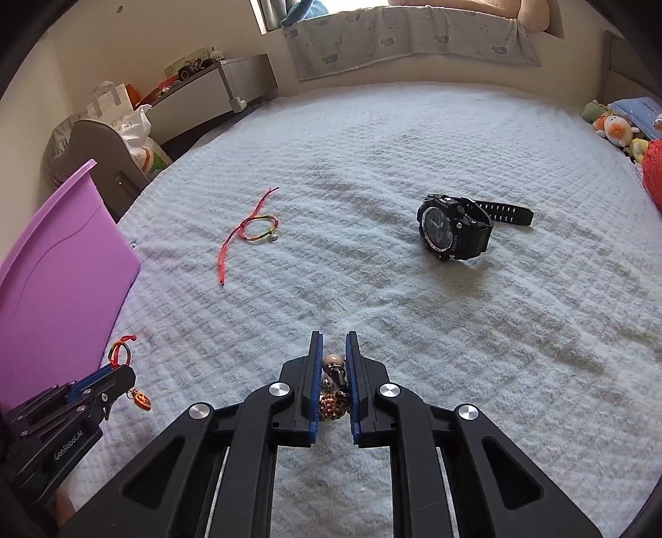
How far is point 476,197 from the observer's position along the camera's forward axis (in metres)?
0.246

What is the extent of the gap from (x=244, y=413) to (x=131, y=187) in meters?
0.967

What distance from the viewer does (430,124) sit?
41.3cm

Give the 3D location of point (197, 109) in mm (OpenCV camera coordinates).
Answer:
(-501, -638, 680)

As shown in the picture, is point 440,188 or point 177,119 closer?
point 440,188

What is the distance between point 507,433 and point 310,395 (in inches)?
5.23

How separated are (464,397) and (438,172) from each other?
0.276 meters

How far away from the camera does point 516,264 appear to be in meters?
0.182

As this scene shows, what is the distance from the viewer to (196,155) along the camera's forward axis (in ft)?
1.975

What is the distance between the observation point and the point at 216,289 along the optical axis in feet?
0.786

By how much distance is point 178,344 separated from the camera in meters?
0.205

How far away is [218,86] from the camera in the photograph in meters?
0.612

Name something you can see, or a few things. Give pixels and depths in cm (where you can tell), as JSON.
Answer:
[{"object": "beaded bracelet", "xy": [333, 389]}, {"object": "grey chair", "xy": [99, 162]}, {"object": "black wristwatch", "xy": [453, 228], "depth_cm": 17.7}]

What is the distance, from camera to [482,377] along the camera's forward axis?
0.137 metres

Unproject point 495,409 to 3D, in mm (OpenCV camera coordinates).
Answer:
(103, 80, 121)

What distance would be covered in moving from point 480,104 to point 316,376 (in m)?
0.800

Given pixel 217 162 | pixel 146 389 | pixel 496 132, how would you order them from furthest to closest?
pixel 217 162 → pixel 496 132 → pixel 146 389

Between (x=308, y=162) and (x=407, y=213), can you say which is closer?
(x=407, y=213)
